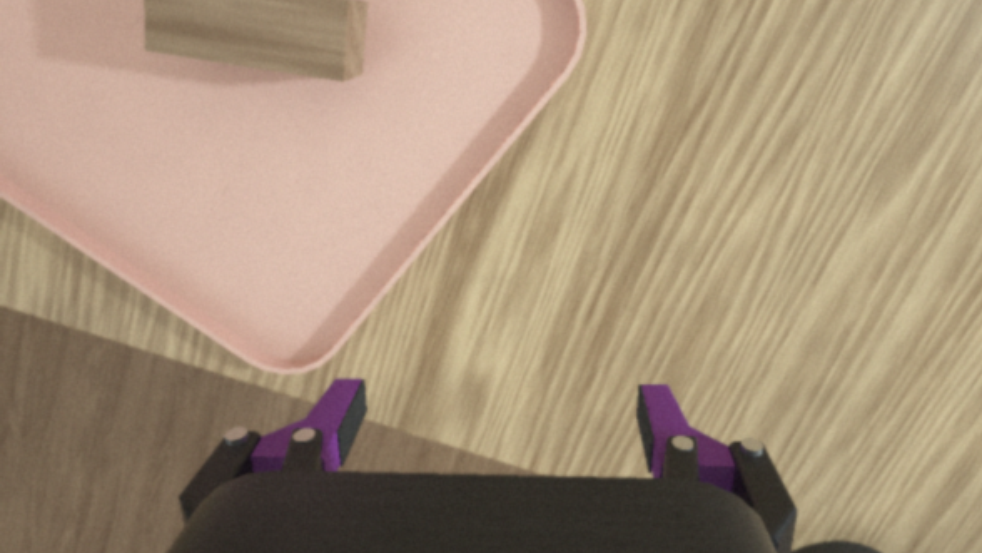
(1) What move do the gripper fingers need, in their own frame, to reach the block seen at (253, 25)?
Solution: Left: 0.100 metres, then up: 0.090 metres, then forward: 0.109 metres.
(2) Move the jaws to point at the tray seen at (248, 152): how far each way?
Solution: Left: 0.122 metres, then up: 0.034 metres.
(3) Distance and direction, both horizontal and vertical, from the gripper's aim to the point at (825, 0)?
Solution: Right: 0.131 metres, then up: 0.099 metres.
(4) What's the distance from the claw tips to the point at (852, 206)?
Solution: 0.215 metres.
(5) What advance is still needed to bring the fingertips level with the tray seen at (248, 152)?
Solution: 0.138 metres.
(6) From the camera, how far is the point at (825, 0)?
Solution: 0.279 metres.
